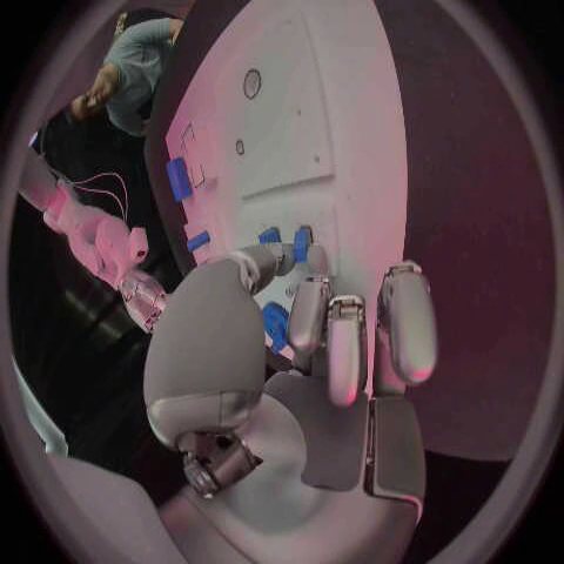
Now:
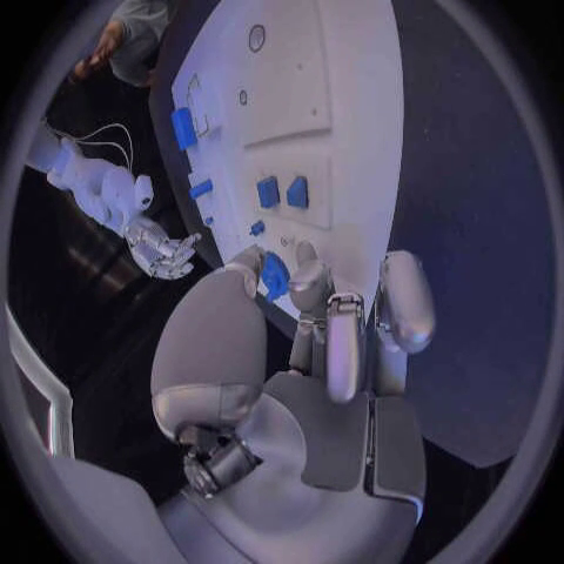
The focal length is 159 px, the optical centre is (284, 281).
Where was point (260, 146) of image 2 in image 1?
[259, 197]
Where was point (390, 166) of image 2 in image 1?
[395, 205]
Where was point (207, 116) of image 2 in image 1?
[203, 167]
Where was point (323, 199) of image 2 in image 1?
[330, 247]
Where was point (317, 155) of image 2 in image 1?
[321, 203]
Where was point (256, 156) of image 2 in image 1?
[256, 208]
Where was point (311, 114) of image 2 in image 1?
[313, 161]
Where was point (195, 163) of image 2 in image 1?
[191, 215]
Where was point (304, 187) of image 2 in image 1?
[308, 237]
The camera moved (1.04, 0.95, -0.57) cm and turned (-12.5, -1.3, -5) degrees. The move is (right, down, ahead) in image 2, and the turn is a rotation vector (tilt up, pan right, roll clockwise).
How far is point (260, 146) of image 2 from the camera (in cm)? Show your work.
In image 1: (259, 197)
Lens distortion: too large to triangulate
Depth ≈ 14.4 cm
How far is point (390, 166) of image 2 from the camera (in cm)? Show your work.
In image 1: (395, 205)
Lens distortion: too large to triangulate
Depth ≈ 8.0 cm
